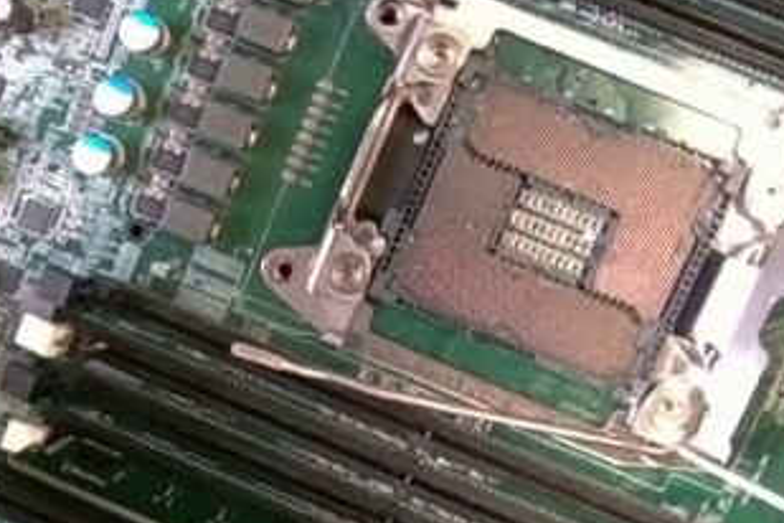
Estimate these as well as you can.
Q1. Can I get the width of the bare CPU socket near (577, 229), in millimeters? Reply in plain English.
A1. Side to side, the width of the bare CPU socket near (577, 229) is about 58 mm.

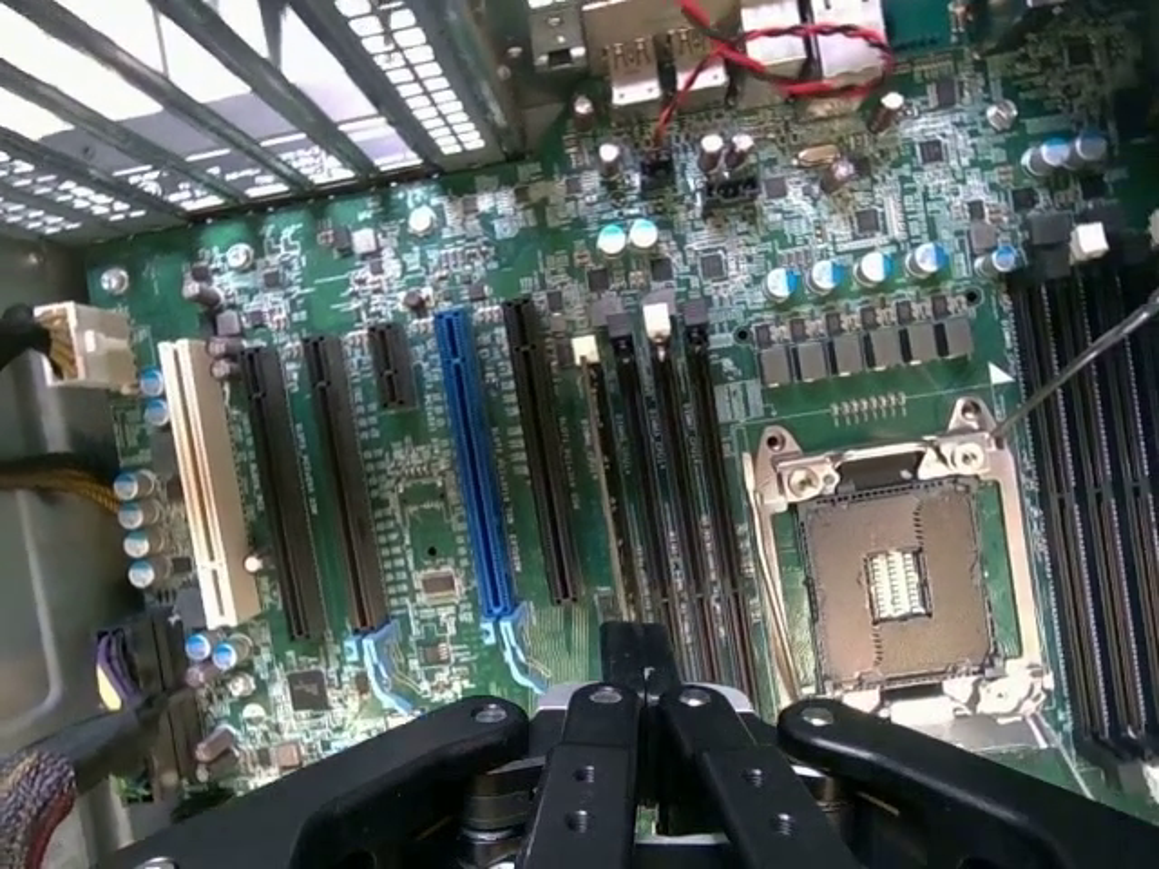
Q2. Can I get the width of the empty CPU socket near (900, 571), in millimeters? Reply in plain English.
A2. Side to side, the width of the empty CPU socket near (900, 571) is about 48 mm.

